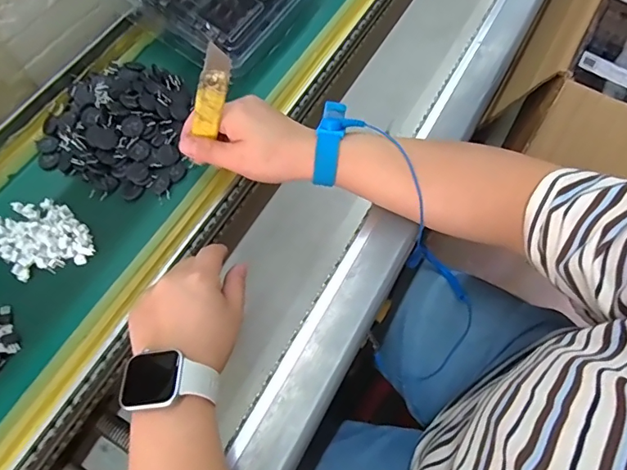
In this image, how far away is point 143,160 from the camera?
1.429 ft

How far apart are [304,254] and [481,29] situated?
1.092 feet

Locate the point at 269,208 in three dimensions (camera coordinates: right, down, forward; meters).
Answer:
(-0.049, -0.030, 0.532)

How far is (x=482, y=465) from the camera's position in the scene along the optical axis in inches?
10.84

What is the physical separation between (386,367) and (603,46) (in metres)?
0.528

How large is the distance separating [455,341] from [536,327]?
87mm

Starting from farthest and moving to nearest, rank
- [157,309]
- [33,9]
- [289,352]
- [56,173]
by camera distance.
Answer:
1. [33,9]
2. [56,173]
3. [289,352]
4. [157,309]

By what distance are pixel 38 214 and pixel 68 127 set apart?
3.45 inches

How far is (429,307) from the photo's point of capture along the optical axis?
573 mm

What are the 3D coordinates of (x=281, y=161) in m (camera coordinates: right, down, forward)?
(-0.026, -0.059, 0.382)

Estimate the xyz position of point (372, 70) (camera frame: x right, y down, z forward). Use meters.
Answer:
(0.085, -0.236, 0.675)

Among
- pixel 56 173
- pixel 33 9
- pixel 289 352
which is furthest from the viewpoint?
pixel 33 9

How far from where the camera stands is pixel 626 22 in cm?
68.0

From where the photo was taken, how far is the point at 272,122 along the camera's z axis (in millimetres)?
388

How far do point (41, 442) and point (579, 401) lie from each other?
36.6 centimetres

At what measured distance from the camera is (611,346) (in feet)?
0.916

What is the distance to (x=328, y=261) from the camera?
53.1cm

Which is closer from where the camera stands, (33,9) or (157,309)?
(157,309)

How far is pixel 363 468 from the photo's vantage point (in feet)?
1.645

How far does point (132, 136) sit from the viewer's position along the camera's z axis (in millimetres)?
432

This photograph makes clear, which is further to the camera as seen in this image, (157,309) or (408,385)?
(408,385)

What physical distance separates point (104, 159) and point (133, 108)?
2.19 inches

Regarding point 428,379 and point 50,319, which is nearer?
point 50,319
